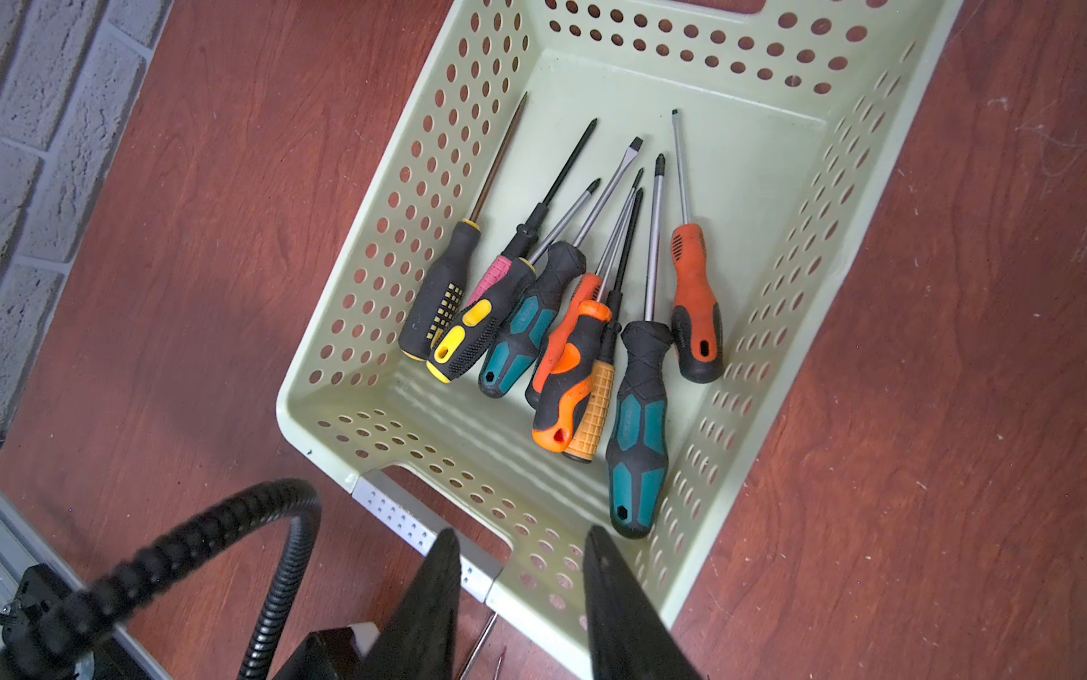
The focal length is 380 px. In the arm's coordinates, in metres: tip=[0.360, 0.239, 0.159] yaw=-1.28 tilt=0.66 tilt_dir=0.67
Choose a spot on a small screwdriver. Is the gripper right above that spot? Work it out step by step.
Small screwdriver: at (636, 445)
Spot straight below the gripper: (592, 463)
Gap right in the image ≈ 0.025 m
Gap up in the image ≈ 0.012 m
Image right, in the arm's axes = (cos(yaw), sin(yaw)) = (cos(-1.28), sin(-1.28)) = (0.287, -0.958)
Image up, in the arm's axes = (-sin(yaw), cos(yaw)) = (0.958, 0.287)
Move = gap right × image right + gap up × image up = 0.025 × (0.287, -0.958) + 0.012 × (0.958, 0.287) = (0.019, -0.021) m
Target = tip + move = (0.360, 0.239) + (0.019, -0.021) = (0.379, 0.218) m
Distance to move = √(0.019² + (-0.021)²) = 0.028 m
Lined up (within 0.02 m)? 0.028 ≥ 0.02, so no
